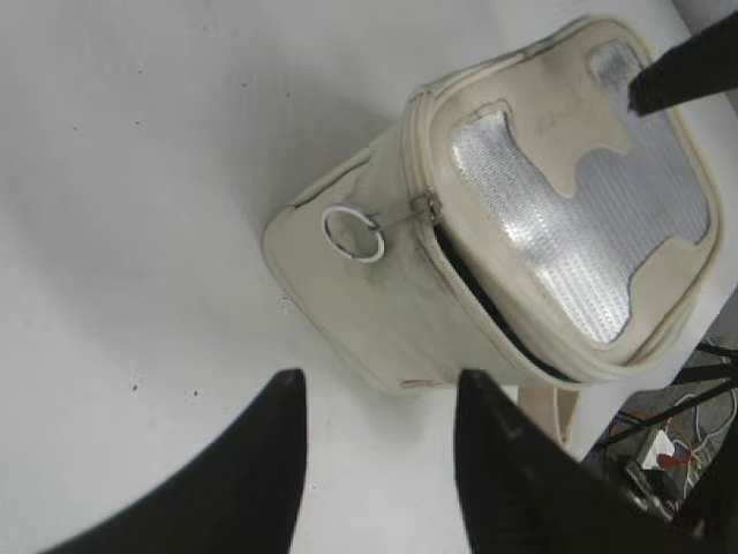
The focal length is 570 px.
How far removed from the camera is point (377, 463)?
31.9 centimetres

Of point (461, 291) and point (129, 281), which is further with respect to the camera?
point (129, 281)

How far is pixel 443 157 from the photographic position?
0.21 meters

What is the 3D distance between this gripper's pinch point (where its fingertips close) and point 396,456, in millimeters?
221

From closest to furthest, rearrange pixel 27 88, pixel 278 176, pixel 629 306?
pixel 629 306, pixel 27 88, pixel 278 176

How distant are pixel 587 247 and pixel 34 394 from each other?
0.24 metres

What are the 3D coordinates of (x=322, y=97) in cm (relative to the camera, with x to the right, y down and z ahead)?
(-3.0, -10.4, 36.8)

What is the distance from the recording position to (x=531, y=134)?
0.779 feet

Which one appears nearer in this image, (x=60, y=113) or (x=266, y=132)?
(x=60, y=113)

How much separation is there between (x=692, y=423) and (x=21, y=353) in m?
1.92

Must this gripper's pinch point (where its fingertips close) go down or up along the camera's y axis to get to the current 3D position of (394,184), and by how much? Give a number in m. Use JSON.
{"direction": "up", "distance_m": 0.063}

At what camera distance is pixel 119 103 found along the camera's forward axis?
299 mm

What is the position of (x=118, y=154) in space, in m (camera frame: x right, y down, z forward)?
(-0.128, -0.053, 0.292)

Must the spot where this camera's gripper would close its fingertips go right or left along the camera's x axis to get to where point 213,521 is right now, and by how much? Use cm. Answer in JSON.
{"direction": "left", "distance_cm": 2.1}

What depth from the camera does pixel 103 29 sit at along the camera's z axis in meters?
0.30

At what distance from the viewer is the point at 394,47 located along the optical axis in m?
0.41

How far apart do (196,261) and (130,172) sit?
0.183ft

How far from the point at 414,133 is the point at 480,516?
141mm

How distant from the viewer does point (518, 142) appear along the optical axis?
0.764 feet

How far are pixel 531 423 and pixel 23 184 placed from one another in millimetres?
261

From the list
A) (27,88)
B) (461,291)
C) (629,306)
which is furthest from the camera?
(27,88)

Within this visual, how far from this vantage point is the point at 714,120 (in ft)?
2.10

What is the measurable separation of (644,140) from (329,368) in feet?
0.66

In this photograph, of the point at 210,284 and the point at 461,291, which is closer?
the point at 461,291

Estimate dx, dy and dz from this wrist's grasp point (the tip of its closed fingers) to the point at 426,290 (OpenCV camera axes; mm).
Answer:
(19, -23, 100)

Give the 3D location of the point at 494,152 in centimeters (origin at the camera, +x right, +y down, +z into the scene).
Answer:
(4.9, -4.1, 22.4)

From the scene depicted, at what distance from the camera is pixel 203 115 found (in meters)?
0.32
